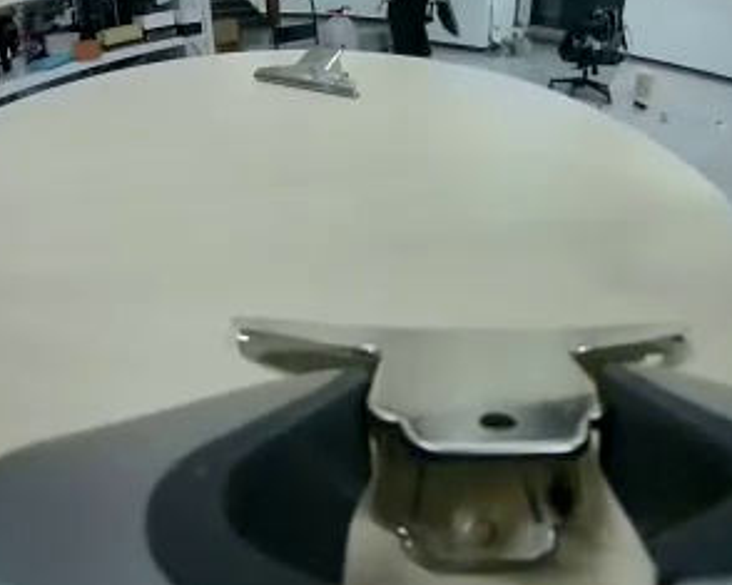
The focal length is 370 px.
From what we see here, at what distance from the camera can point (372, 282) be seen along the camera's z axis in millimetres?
175

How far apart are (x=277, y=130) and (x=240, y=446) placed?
29.2 cm

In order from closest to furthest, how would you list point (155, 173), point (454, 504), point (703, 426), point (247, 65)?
1. point (703, 426)
2. point (454, 504)
3. point (155, 173)
4. point (247, 65)

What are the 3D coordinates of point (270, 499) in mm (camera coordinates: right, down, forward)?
(-23, 47, 88)

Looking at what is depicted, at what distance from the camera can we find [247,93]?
16.03 inches

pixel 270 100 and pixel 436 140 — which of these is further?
pixel 270 100

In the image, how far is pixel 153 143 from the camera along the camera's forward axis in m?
0.312

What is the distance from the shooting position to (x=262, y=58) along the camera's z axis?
0.553 metres

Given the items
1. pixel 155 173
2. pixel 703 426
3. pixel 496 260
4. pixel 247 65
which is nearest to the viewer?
pixel 703 426

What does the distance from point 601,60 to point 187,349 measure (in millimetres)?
3591

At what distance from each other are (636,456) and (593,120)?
1.168 ft

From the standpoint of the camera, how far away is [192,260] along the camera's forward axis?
0.637 ft

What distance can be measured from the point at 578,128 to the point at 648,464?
325mm

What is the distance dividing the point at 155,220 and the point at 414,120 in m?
0.226

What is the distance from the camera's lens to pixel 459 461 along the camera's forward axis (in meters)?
0.102

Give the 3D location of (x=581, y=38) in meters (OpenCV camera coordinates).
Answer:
(1.758, -2.104, 2.309)

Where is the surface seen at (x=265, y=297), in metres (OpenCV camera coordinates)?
(-0.044, 0.003, 0.174)

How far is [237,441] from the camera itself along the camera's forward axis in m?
0.083

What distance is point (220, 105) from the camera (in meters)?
0.376

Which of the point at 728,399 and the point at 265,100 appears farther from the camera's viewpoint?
the point at 265,100

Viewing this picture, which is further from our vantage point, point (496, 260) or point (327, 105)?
point (327, 105)

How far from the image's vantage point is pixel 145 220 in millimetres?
224

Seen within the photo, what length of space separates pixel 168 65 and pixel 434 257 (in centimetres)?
65.0
